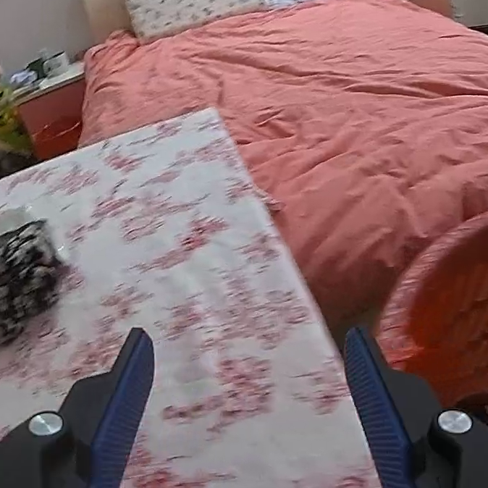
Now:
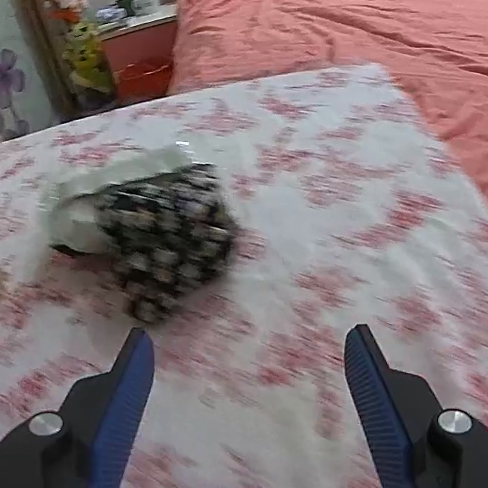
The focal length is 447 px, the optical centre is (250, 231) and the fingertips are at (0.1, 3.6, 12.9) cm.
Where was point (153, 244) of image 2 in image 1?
out of view
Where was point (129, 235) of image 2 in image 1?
out of view
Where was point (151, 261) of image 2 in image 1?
out of view
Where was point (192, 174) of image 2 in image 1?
[25, 229]
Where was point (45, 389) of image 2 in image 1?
out of view
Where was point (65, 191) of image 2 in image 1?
out of view
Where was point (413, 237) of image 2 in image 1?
[196, 256]
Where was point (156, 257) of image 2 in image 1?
out of view
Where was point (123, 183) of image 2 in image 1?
out of view
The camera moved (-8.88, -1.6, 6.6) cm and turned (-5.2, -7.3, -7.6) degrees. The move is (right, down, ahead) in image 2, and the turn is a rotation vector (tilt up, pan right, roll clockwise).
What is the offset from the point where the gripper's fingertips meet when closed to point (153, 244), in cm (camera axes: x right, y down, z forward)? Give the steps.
Same point in image 1: out of view, so can't triangulate
Depth by eye ≈ 21.2 cm
Right of the camera = (x - centre x) × depth / focal length = (153 - 250) × 21.2 / 447 = -4.6 cm
Down from the camera = (y - centre y) × depth / focal length = (244 - 231) × 21.2 / 447 = 0.6 cm
From the fingertips = (right, down, depth) - fingertips = (-4.6, 0.6, 21.2) - (0.1, 3.6, 12.9) = (-4.7, -3.0, 8.3) cm
If I closed now, would that point be between the fingertips? no
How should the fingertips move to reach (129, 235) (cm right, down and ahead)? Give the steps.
Same point in image 1: out of view, so can't triangulate
Depth by eye ≈ 21.5 cm
Right of the camera = (x - centre x) × depth / focal length = (129 - 250) × 21.5 / 447 = -5.8 cm
Down from the camera = (y - centre y) × depth / focal length = (235 - 231) × 21.5 / 447 = 0.2 cm
From the fingertips = (right, down, depth) - fingertips = (-5.8, 0.2, 21.5) - (0.1, 3.6, 12.9) = (-5.9, -3.4, 8.6) cm
If I closed now, would that point be between the fingertips? no
